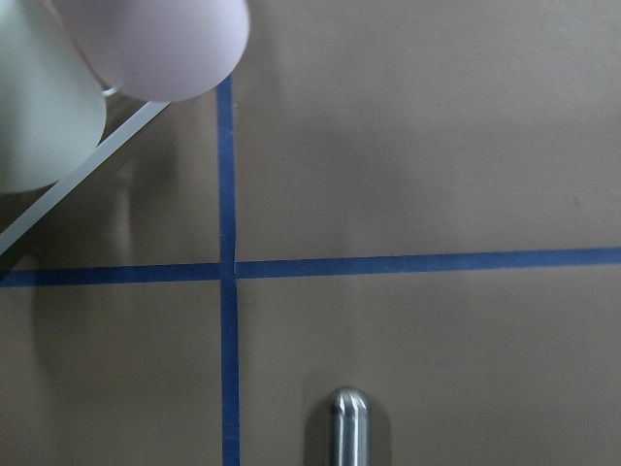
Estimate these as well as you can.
In this image, the depth of point 287,144 is roughly 0.271 meters.
Looking through the camera, point 128,161 is about 0.272 meters away.
Point 571,269 has a depth from the camera of 0.259 meters.
The actual distance between point 571,269 and point 539,433 is close to 0.093 meters.
